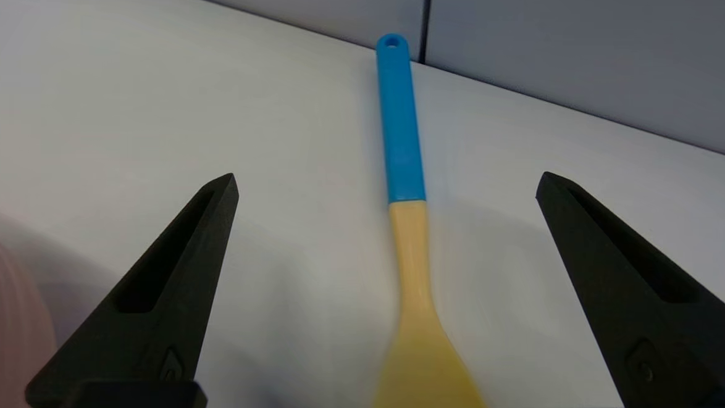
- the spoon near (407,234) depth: 15 cm.
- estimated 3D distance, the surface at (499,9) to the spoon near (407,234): 10 cm.
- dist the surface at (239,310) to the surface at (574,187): 12 cm.
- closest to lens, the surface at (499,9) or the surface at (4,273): The surface at (4,273).
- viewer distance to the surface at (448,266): 16 cm.
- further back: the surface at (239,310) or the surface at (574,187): The surface at (239,310).
